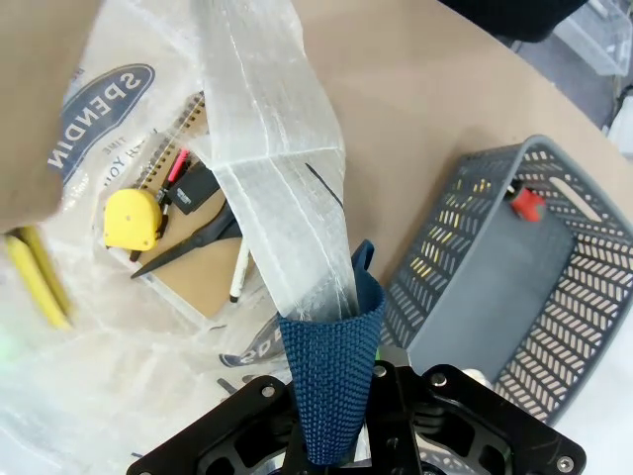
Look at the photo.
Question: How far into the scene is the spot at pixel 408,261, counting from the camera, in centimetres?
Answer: 35.4 centimetres.

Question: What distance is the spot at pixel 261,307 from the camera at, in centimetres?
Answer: 37.1 centimetres.

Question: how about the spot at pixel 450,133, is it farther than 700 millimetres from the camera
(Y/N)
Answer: N.

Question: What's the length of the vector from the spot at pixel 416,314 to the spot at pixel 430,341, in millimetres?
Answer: 139 millimetres.

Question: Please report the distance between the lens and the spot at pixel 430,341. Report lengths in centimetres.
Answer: 39.2 centimetres.

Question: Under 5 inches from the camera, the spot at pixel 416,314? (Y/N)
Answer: N.

